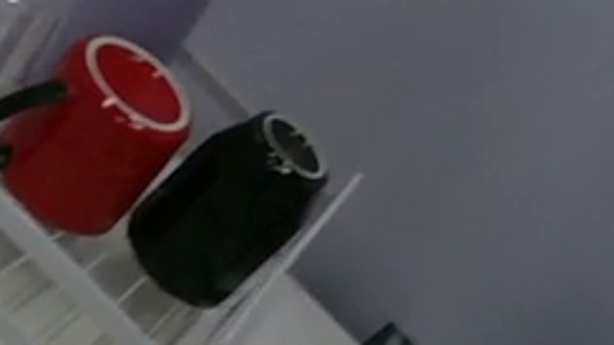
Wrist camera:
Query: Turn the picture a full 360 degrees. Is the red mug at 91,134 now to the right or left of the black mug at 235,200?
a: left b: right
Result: a
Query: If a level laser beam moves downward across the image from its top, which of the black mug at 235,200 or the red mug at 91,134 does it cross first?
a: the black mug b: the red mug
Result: b
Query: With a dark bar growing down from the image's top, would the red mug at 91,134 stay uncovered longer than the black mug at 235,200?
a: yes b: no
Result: b
